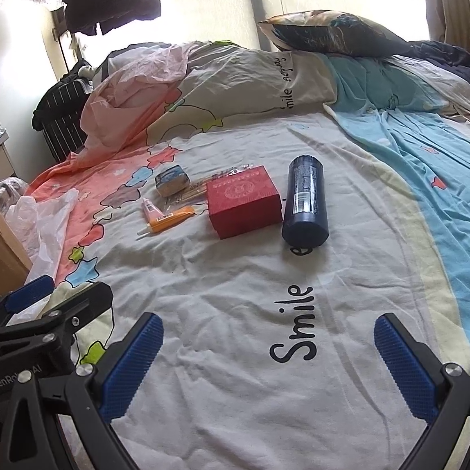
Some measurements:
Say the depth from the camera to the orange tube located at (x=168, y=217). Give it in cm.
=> The camera is 28.4 centimetres from the orange tube located at (x=168, y=217).
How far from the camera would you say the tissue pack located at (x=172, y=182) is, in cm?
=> That's 32.0 centimetres.
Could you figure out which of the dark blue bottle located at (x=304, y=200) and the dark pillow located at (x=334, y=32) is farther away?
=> The dark pillow lies farther out.
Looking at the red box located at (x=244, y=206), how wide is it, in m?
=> 0.070 metres, roughly.
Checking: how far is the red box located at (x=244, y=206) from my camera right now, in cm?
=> The camera is 23.6 centimetres from the red box located at (x=244, y=206).
